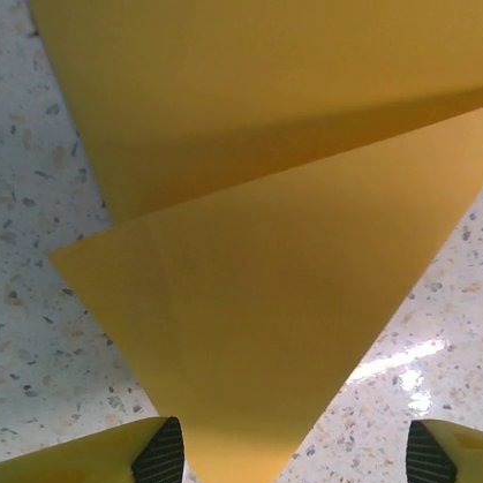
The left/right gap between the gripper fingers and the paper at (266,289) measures 8 millimetres to the left.
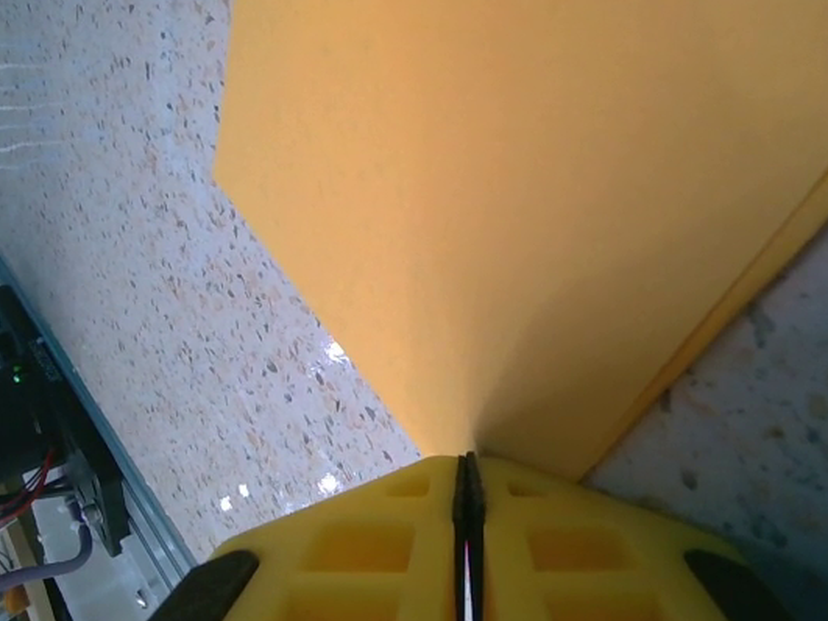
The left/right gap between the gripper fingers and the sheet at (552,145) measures 9 millimetres to the right.
